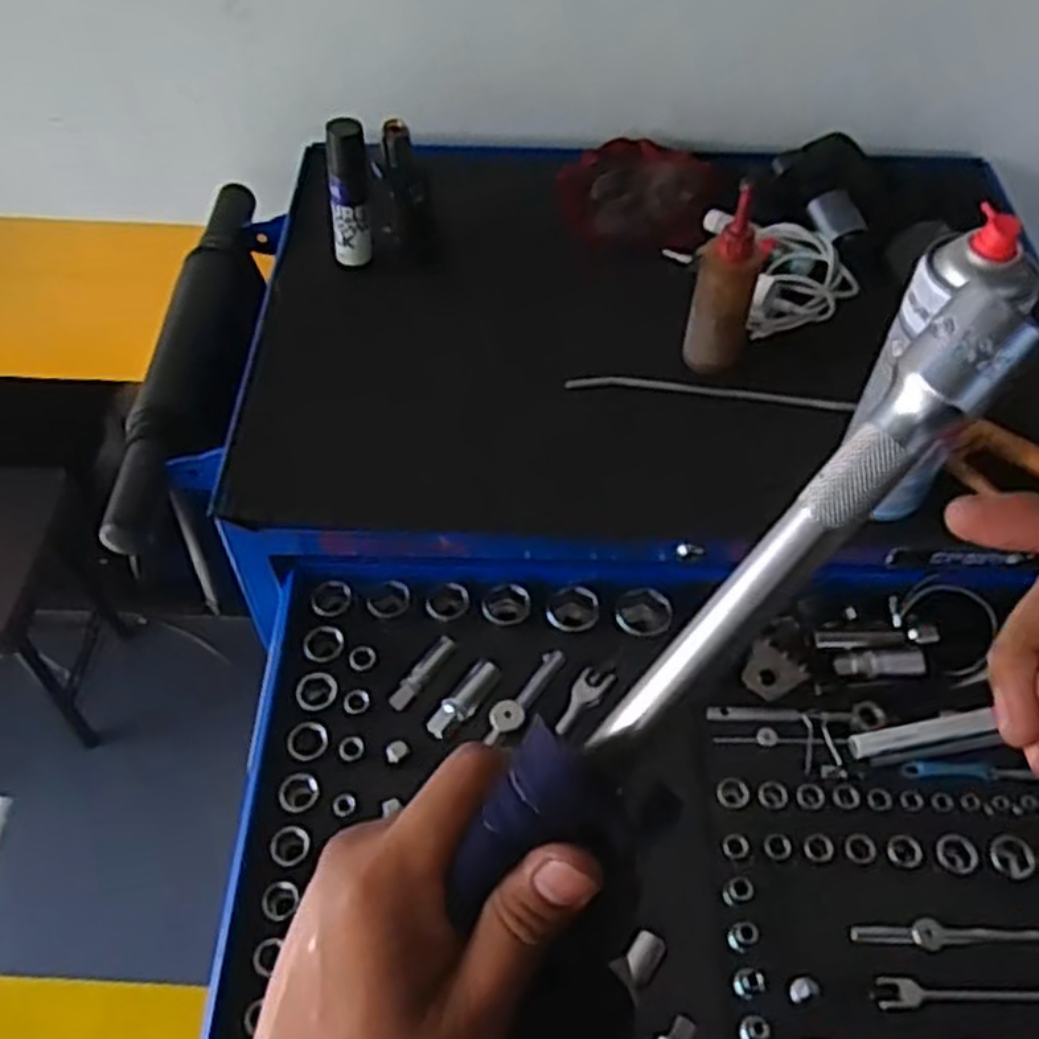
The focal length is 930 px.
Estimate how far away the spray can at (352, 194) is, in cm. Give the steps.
Opposite edges: (343, 117), (353, 269)
Actual size: about 12.4 cm
Apparent size = sqrt((353 - 343)^2 + (269 - 117)^2) = 152 px
Distance = focal length * actual size / apparent size = 930 * 12.4 / 152 = 75.9 cm
